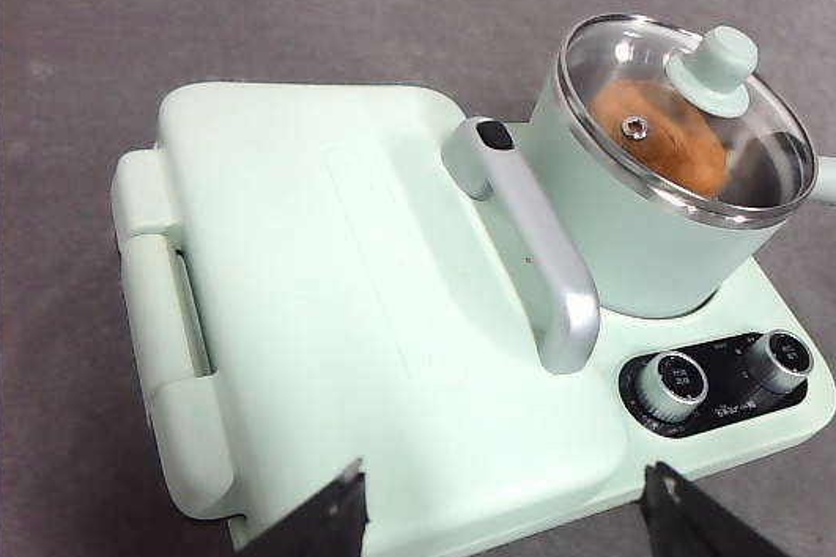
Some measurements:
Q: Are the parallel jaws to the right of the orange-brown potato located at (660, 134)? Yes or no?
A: no
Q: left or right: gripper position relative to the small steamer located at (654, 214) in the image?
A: left
